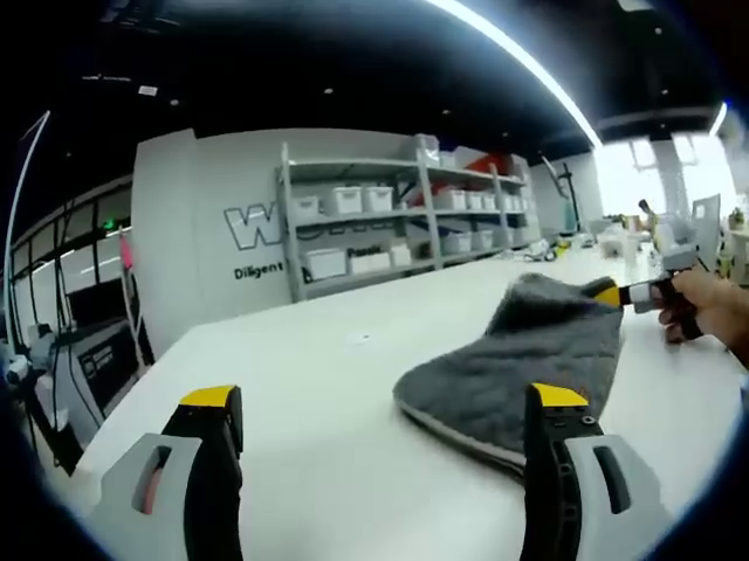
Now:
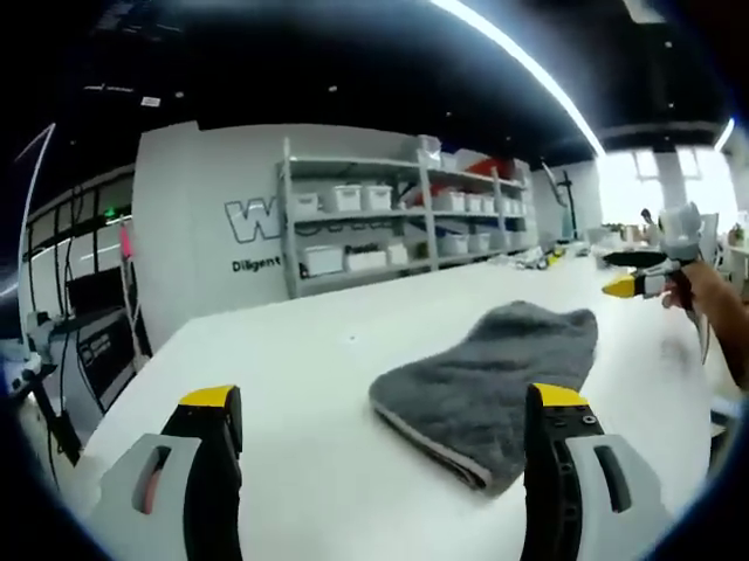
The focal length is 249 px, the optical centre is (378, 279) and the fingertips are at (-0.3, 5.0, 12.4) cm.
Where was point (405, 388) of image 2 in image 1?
[435, 384]
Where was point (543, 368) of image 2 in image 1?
[575, 353]
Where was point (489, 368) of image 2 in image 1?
[522, 356]
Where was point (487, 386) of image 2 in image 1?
[524, 374]
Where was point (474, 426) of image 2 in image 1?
[521, 418]
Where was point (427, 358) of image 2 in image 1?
[452, 351]
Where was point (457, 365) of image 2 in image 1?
[487, 355]
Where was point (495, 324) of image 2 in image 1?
[517, 308]
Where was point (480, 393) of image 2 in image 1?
[518, 382]
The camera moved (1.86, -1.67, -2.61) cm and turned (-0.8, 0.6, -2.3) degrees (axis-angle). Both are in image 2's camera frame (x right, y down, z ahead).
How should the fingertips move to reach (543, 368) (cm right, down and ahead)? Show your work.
Same point in image 1: (575, 353)
Lens distortion: too large to triangulate
Estimated depth ~ 21.5 cm
Right of the camera ~ 18.0 cm
Down from the camera ~ 9.8 cm
From the fingertips = (right, down, depth) - fingertips = (18.0, 9.8, 21.5) - (-0.3, 5.0, 12.4) = (18.3, 4.8, 9.1) cm
Would the fingertips close on that exact spot? no
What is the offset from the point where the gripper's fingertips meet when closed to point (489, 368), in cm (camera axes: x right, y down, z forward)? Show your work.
Same point in image 1: (522, 356)
Lens distortion: too large to triangulate
Estimated depth ~ 24.7 cm
Right of the camera ~ 12.5 cm
Down from the camera ~ 10.0 cm
From the fingertips = (right, down, depth) - fingertips = (12.5, 10.0, 24.7) - (-0.3, 5.0, 12.4) = (12.8, 5.0, 12.3) cm
Would the fingertips close on that exact spot? no
